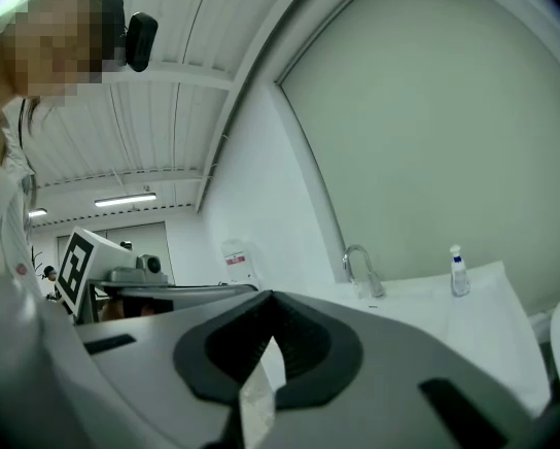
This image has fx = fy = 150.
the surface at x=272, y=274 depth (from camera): 55.1 in.
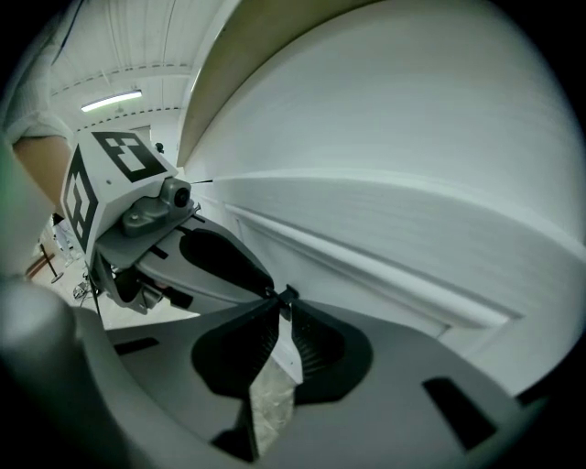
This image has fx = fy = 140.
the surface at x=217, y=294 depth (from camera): 3.2 in.
